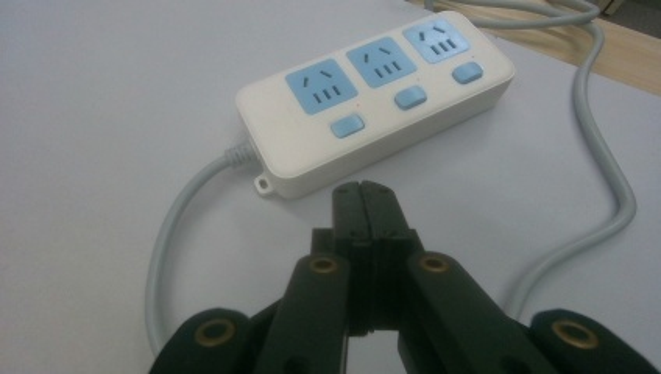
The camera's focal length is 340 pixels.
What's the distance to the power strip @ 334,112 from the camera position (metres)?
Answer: The estimated depth of the power strip @ 334,112 from the camera is 0.194 metres.
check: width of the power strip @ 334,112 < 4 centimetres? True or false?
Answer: false
